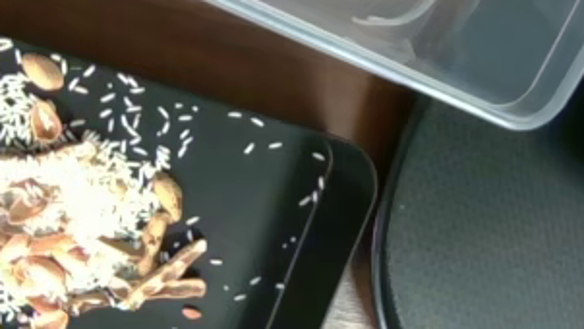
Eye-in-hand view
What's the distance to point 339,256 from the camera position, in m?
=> Point 339,256 sits about 0.329 metres away.
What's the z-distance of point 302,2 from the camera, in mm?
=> Somewhere near 304 millimetres.
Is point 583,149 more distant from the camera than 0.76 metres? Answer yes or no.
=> no
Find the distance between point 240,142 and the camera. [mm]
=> The depth is 322 millimetres.
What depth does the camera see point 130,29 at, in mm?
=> That's 295 millimetres.
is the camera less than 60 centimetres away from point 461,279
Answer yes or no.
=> yes
